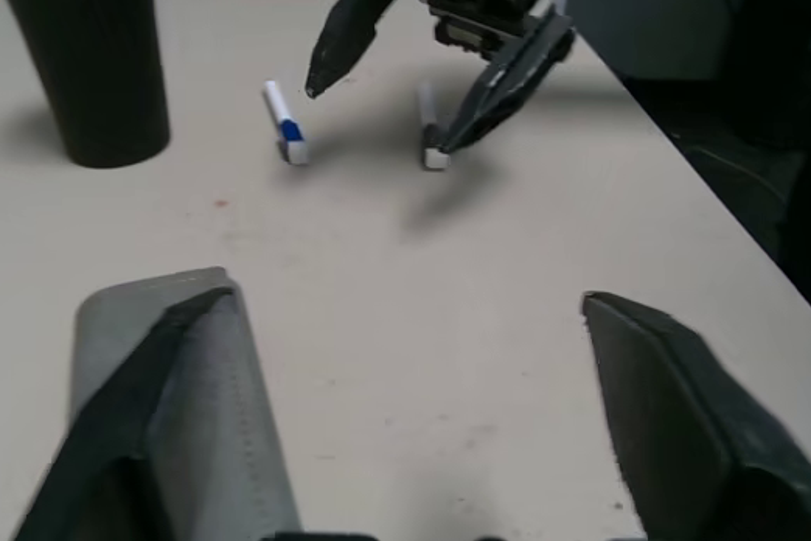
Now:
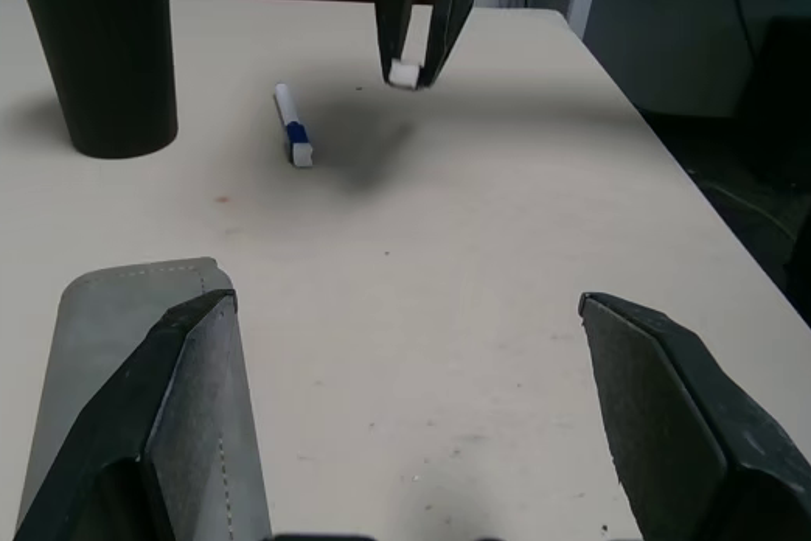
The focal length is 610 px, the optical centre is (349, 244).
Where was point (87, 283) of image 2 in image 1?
[101, 300]
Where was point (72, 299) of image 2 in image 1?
[87, 317]
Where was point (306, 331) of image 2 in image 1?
[317, 332]
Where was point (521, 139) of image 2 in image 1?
[512, 123]
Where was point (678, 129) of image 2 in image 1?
[661, 94]
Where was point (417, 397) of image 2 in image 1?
[430, 391]
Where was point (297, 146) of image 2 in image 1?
[292, 145]
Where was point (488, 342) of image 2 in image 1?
[495, 332]
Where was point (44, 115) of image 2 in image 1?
[35, 127]
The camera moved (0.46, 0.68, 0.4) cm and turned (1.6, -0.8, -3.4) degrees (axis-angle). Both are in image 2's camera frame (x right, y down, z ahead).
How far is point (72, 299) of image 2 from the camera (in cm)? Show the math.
Same point in image 1: (87, 317)
Lens distortion: small
Without the rotation = (87, 317) rotated by (-1.6, 0.8, 3.4) degrees = (92, 318)
Parallax in x = 92 − 72 = 20 px
Pixels from centre = 92 − 349 = -257 px
Depth = (focal length × move right − pixels from centre × move ahead) ÷ parallax = (610 × 0.46 − (-257) × 0.4) ÷ 20 = (280.6 − (-102.8)) ÷ 20 = 383.4 ÷ 20 = 19.2 cm
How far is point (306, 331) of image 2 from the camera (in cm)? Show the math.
Same point in image 1: (317, 332)
Lens distortion: small
Without the rotation = (317, 332) rotated by (-1.6, 0.8, 3.4) degrees = (320, 348)
Parallax in y = 348 − 331 = 17 px
Pixels from centre = 348 − 244 = 104 px
Depth = (focal length × move down − pixels from centre × move ahead) ÷ parallax = (610 × 0.68 − 104 × 0.4) ÷ 17 = (414.8 − 41.6) ÷ 17 = 373.2 ÷ 17 = 22.0 cm
